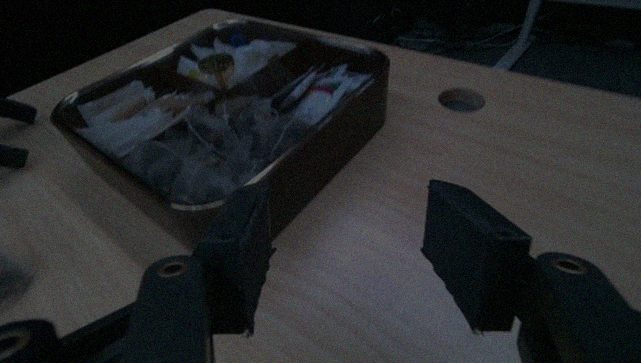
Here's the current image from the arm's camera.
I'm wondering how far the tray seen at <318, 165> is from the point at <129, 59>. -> It's about 0.438 m.
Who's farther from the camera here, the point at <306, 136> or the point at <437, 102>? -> The point at <437, 102> lies farther out.
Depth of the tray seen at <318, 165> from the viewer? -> 0.270 m from the camera.
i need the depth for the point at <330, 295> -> Depth: 0.225 m.
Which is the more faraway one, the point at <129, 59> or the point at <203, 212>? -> I think the point at <129, 59>.
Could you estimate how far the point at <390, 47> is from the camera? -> 0.472 m from the camera.
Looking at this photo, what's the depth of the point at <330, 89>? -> Maybe 0.312 m.
